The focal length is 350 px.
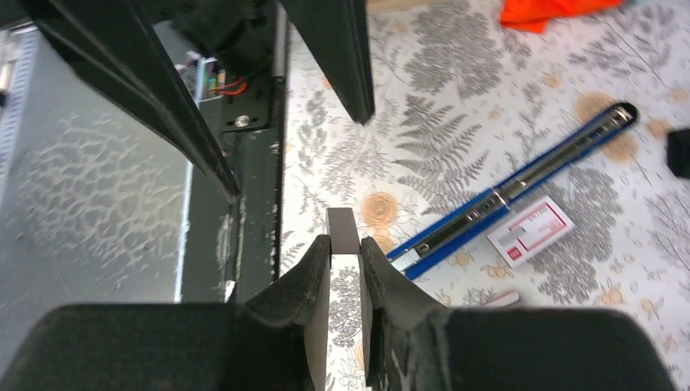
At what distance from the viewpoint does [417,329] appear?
0.139ft

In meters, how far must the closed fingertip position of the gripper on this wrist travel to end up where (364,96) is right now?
0.06

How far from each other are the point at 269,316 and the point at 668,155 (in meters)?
0.40

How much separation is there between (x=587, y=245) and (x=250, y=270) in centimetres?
34.5

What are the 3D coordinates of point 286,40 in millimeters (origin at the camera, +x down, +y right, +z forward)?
(-210, -82, 462)

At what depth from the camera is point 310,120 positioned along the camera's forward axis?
42.7 centimetres

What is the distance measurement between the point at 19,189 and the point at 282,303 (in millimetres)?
667

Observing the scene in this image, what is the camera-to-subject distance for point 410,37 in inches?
16.41

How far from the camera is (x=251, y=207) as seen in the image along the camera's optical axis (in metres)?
0.42

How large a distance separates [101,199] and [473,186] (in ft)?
1.60

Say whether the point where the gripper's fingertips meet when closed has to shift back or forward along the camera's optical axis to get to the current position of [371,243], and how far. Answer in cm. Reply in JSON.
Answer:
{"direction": "back", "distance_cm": 2.0}

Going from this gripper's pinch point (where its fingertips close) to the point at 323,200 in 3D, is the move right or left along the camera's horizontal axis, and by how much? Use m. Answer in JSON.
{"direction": "left", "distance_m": 0.027}

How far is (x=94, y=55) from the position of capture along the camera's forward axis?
108mm

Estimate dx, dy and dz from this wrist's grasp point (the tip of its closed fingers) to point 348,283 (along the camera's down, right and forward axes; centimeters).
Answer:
(7.0, 0.1, 22.2)

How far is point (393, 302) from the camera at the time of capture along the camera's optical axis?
78 millimetres

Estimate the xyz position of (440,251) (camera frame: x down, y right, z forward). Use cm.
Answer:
(5.0, 8.9, 33.8)

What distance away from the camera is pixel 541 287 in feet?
1.07

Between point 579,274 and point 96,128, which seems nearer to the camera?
point 579,274

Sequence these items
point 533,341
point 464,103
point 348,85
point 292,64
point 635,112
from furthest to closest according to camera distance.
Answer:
1. point 292,64
2. point 464,103
3. point 635,112
4. point 348,85
5. point 533,341

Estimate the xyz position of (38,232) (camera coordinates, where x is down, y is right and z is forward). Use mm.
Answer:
(47, -446, 501)

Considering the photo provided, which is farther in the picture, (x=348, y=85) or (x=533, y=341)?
(x=348, y=85)

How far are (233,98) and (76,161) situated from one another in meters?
0.27

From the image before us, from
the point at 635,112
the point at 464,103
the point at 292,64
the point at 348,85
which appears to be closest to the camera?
the point at 348,85

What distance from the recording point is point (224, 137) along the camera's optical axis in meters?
0.45

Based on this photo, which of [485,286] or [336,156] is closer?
[485,286]

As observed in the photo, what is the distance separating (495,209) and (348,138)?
17.8cm

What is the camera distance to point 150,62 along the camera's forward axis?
3.78 inches
